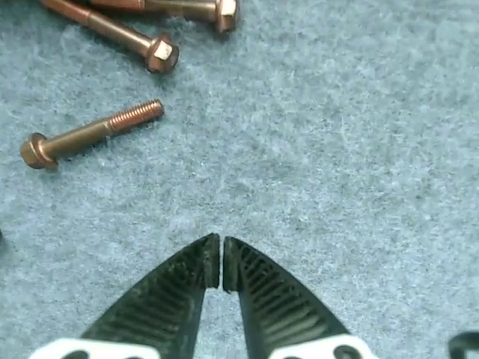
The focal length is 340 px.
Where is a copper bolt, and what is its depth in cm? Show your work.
Position in the image: (40, 152)
Opposite edges: (22, 156), (139, 124)
Span in the image = sqrt((139 - 22)^2 + (156 - 124)^2) = 121 px
Physical span ≈ 5.9 cm
Depth = focal length * physical span / span in the image = 340 * 5.9 / 121 = 16.6 cm
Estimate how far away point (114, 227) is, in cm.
19.1
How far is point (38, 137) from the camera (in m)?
0.17
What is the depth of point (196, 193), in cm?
18.7
